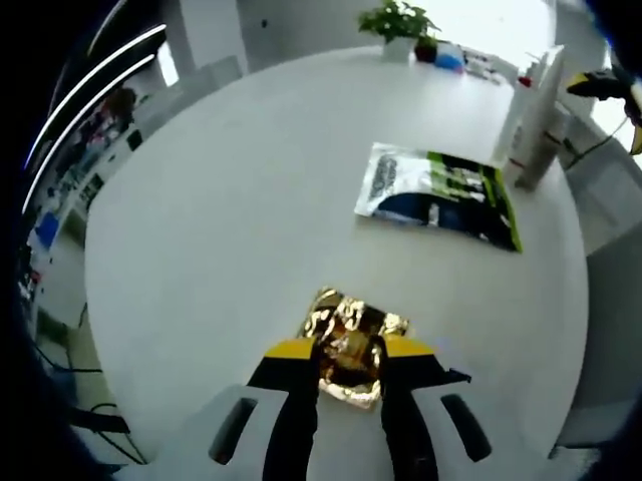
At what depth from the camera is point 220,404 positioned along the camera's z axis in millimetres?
47

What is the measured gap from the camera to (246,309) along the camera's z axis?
13.8 centimetres

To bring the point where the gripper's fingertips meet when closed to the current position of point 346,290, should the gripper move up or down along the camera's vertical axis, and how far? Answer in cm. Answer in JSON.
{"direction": "up", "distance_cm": 2.1}

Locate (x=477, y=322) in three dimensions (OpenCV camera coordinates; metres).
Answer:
(0.095, 0.053, 0.120)

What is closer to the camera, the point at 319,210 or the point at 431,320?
the point at 431,320

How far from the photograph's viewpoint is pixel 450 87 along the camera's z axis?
1.334 feet

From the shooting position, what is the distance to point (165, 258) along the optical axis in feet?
0.548

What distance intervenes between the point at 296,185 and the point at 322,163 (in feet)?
0.133

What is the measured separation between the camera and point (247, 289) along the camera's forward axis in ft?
0.479

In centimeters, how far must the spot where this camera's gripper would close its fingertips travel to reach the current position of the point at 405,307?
4.7

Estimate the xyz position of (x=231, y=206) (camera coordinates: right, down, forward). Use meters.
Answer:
(-0.112, -0.040, 0.193)

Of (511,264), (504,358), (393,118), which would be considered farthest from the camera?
(393,118)

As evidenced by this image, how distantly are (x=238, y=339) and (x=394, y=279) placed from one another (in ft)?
0.386

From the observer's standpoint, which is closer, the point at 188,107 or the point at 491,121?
the point at 491,121

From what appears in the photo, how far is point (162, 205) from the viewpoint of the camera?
0.214m

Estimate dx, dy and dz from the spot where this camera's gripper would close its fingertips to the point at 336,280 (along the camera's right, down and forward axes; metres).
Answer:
(-0.001, -0.027, 0.021)

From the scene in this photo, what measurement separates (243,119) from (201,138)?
9.3 centimetres

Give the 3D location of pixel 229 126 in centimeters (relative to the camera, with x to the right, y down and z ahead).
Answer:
(-21.1, -22.6, 31.5)

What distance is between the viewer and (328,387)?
10.4 centimetres

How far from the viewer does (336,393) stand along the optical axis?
10.3 centimetres

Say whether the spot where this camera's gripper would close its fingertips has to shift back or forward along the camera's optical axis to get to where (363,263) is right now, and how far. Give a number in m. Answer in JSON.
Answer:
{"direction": "forward", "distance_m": 0.027}

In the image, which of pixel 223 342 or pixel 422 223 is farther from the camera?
pixel 422 223

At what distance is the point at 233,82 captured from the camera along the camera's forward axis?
64.3cm

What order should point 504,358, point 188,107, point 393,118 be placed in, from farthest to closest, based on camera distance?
point 188,107, point 393,118, point 504,358

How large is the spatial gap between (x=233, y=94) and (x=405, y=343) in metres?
0.752

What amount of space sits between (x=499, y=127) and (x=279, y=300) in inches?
17.88

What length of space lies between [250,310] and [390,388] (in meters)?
0.111
